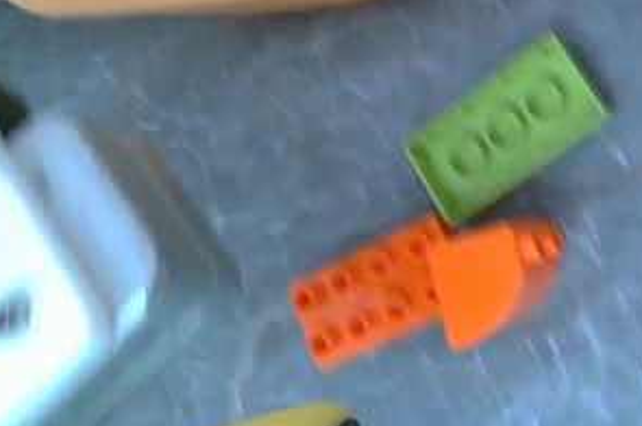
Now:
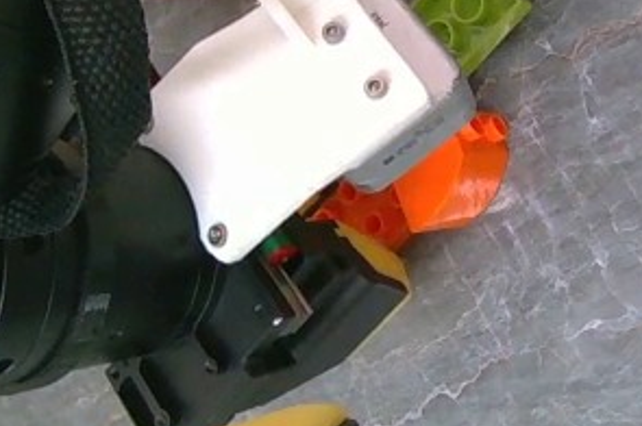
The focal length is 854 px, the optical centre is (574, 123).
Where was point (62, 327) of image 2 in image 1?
moved
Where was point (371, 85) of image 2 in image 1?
moved
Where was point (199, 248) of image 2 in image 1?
moved
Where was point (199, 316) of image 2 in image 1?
moved
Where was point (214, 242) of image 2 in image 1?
moved
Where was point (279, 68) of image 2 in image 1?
moved
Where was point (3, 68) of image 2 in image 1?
moved
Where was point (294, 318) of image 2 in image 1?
moved
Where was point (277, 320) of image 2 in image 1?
moved
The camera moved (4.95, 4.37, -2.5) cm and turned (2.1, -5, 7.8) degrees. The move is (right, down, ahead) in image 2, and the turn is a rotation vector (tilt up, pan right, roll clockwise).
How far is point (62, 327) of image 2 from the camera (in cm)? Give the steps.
Match in image 1: it moved, so can't triangulate
Depth by eye ~ 18.1 cm
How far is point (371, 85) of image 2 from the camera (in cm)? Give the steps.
Match in image 1: it moved, so can't triangulate
Depth by eye ~ 21.1 cm
